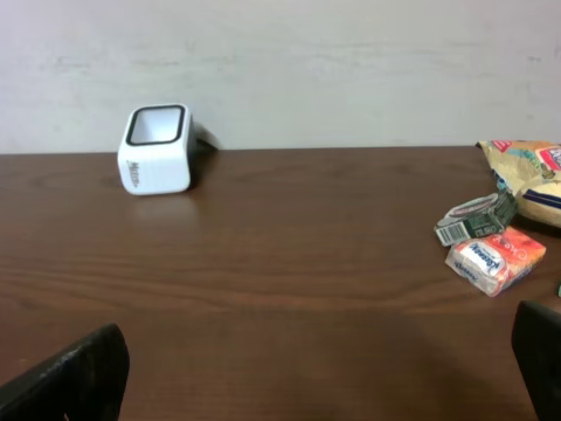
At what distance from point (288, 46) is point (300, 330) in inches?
15.76

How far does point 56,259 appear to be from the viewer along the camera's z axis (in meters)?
0.42

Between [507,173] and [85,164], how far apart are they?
620 mm

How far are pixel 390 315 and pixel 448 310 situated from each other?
0.158 feet

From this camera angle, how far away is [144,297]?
354 mm

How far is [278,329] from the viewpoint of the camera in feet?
1.01

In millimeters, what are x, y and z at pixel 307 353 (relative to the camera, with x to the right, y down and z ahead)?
(21, 108, 286)

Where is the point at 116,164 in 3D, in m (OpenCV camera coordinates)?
(-0.261, -0.074, 0.625)

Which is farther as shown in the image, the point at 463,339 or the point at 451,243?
the point at 451,243

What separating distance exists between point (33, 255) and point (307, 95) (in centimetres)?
40.5

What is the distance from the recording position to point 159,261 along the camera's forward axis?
0.40 m

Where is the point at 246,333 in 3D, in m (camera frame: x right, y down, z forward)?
(-0.027, 0.099, 0.307)

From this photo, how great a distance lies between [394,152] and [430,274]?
0.915 ft

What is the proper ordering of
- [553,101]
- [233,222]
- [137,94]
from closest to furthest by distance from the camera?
[233,222] → [553,101] → [137,94]

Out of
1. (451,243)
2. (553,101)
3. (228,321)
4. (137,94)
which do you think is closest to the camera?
(228,321)

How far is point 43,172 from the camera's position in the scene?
617 millimetres

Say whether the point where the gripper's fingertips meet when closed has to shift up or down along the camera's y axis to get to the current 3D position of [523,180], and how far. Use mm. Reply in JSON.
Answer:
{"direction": "up", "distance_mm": 69}

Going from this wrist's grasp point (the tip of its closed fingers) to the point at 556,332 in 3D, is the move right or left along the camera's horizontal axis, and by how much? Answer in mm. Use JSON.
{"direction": "right", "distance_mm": 50}

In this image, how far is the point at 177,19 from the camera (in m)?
0.54

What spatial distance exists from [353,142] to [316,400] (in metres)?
0.43

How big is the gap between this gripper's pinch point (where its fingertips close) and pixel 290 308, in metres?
0.24

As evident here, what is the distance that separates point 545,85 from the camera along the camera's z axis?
0.51m

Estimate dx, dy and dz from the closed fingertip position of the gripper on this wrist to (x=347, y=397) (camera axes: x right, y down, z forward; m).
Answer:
(0.039, 0.091, 0.158)

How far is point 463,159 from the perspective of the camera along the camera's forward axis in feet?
1.77

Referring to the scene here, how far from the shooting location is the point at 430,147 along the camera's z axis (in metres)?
0.58

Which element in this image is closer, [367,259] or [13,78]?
[367,259]

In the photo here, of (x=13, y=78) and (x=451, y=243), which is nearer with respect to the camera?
(x=451, y=243)
